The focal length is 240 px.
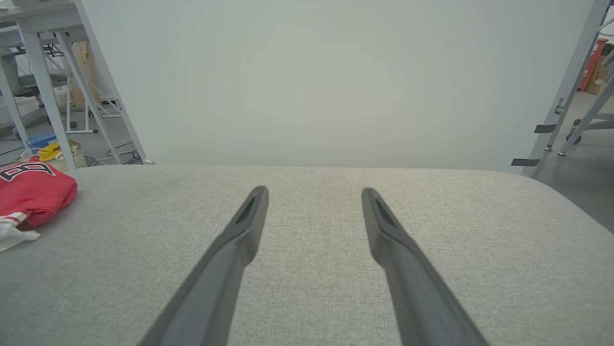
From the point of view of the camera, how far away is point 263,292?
9.15 inches

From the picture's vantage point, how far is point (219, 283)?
0.064 meters

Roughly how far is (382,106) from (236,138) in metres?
0.425

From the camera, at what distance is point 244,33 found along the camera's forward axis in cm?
55.3

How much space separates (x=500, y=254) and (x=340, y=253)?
18.0cm

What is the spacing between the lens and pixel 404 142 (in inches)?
24.36

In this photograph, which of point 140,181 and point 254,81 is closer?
point 140,181

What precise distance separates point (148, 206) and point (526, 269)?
503mm

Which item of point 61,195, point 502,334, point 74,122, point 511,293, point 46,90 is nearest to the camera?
point 502,334

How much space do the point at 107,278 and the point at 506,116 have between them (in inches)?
31.26

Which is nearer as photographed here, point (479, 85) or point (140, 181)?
point (140, 181)

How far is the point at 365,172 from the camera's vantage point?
17.27 inches

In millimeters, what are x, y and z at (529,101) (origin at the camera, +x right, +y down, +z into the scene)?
(508, -161, 514)

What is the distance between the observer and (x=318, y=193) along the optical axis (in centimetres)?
37.5

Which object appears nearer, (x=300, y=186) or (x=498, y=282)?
(x=498, y=282)

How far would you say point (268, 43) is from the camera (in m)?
0.554

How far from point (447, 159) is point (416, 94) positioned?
20.0cm

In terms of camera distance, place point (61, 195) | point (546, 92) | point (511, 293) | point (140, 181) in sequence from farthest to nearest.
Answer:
point (546, 92) → point (140, 181) → point (61, 195) → point (511, 293)

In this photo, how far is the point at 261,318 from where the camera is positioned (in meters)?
0.212

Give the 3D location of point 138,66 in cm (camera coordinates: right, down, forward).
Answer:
(-47.4, -29.9, 64.7)

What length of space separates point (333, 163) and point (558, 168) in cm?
124.4

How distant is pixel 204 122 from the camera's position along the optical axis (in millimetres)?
703

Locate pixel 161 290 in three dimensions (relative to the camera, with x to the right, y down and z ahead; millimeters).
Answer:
(-151, 124, 240)
